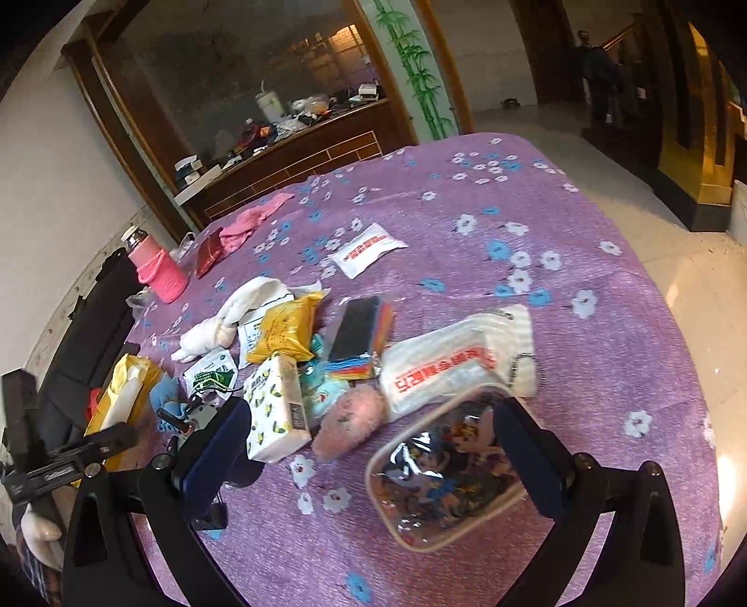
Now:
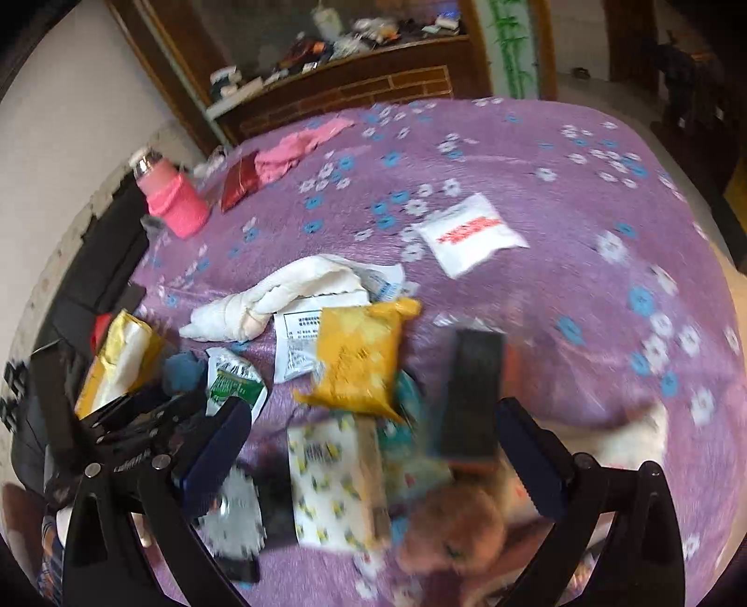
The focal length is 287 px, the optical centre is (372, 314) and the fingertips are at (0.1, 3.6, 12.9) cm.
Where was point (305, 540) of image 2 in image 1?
[252, 452]
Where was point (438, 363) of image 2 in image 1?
[335, 322]
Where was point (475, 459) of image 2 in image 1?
[355, 362]
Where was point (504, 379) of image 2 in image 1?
[380, 321]
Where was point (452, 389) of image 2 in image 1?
[339, 329]
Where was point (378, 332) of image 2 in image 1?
[293, 307]
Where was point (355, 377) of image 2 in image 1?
[280, 332]
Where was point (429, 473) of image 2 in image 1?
[335, 388]
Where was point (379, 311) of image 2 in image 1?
[298, 300]
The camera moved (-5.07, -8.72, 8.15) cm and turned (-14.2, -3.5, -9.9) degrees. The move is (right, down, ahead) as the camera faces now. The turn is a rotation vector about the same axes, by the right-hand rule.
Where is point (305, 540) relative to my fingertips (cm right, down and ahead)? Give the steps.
Match in image 1: (252, 452)
Lens distortion: too large to triangulate
Estimated depth ≈ 12.0 cm
Right of the camera ≈ -3.8 cm
Down from the camera ≈ 12.6 cm
From the fingertips = (right, down, depth) − fingertips = (-3.8, 12.6, 12.0) − (0.1, 3.6, 12.9) = (-3.9, 9.0, -0.9) cm
Would the fingertips close on that exact spot? no
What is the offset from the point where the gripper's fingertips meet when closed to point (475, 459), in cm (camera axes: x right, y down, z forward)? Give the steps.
Match in image 1: (355, 362)
Lens distortion: too large to triangulate
Estimated depth ≈ 11.7 cm
Right of the camera ≈ 4.9 cm
Down from the camera ≈ 6.9 cm
From the fingertips = (right, down, depth) − fingertips = (4.9, 6.9, 11.7) − (0.1, 3.6, 12.9) = (4.8, 3.3, -1.2) cm
Would the fingertips close on that exact spot? no
